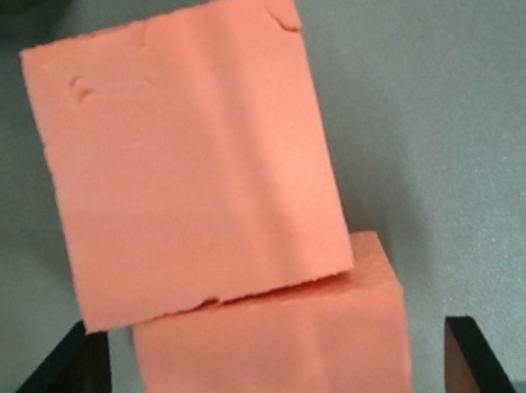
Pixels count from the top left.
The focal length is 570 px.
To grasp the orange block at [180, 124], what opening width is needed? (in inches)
Around 2.2 in
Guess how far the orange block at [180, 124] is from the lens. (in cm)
Around 11.8 cm
